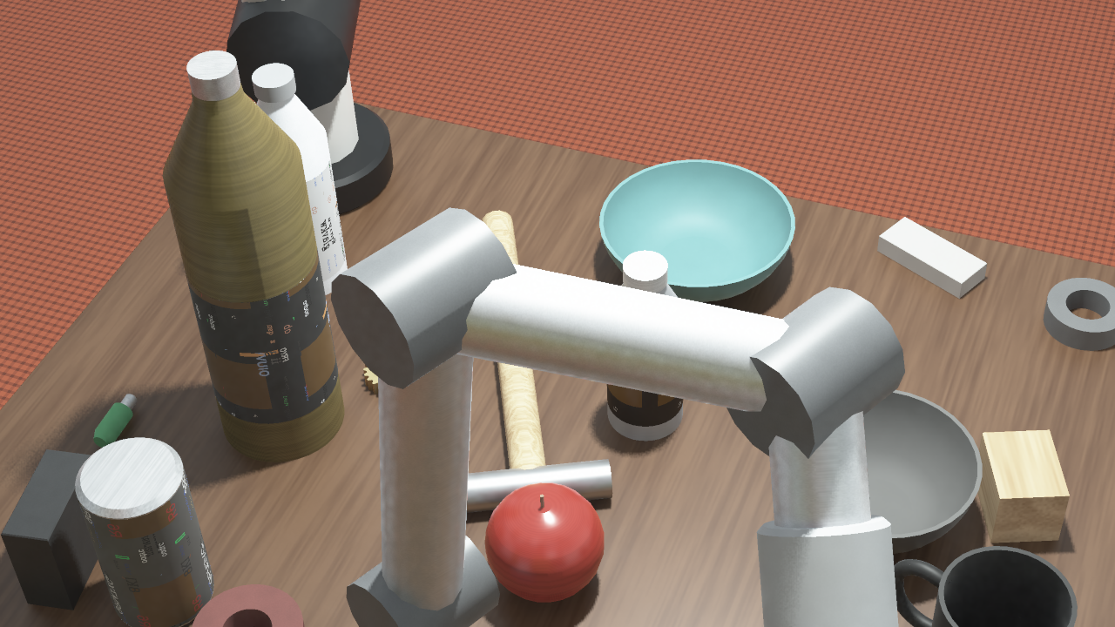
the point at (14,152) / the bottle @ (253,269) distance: 1.81 m
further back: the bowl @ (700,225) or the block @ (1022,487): the bowl
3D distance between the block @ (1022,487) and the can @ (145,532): 0.56 m
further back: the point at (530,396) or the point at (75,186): the point at (75,186)
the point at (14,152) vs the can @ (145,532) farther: the point at (14,152)
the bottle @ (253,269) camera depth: 1.13 m
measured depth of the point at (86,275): 2.58 m
